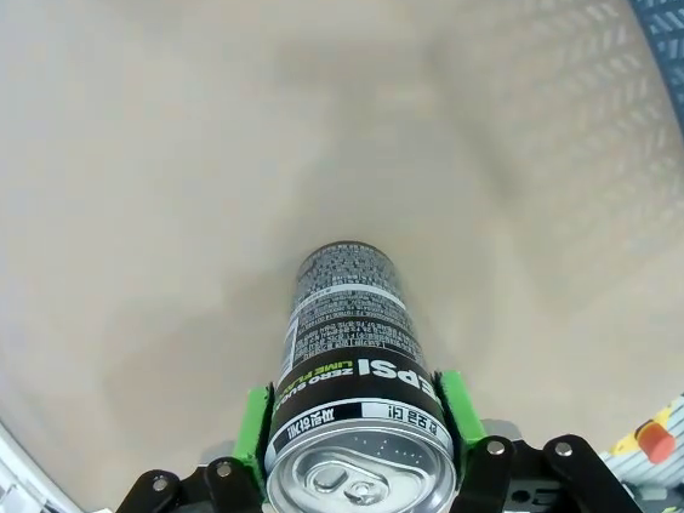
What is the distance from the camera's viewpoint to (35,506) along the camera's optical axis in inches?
10.36

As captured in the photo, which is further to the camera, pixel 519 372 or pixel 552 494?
pixel 519 372

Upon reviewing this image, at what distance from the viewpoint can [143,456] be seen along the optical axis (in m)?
0.268

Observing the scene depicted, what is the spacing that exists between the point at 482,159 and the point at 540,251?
0.065 metres

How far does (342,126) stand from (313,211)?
4.6 cm

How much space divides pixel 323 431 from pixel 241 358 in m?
0.159

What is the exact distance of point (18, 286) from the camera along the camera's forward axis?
0.755 feet

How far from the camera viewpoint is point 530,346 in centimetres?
25.3

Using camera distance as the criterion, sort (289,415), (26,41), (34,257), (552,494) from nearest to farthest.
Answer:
(552,494) → (289,415) → (26,41) → (34,257)

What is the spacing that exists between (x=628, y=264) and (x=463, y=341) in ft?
0.397

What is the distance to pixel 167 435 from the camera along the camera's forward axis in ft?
0.862

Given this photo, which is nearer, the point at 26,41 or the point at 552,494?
the point at 552,494

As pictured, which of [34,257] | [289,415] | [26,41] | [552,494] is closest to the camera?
[552,494]

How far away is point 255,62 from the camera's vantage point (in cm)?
20.3

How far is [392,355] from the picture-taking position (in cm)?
12.4

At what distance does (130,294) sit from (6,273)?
0.314 ft

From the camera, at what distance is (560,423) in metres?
0.273

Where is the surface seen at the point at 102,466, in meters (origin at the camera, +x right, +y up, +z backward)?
(-0.180, -0.157, -0.271)

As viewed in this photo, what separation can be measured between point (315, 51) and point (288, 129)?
42 mm

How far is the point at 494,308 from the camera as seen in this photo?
0.245 metres

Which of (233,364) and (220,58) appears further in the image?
(233,364)

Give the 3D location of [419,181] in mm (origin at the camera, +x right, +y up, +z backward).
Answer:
(40, 39, -223)

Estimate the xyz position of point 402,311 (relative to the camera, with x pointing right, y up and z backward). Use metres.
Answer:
(0.023, -0.021, -0.166)
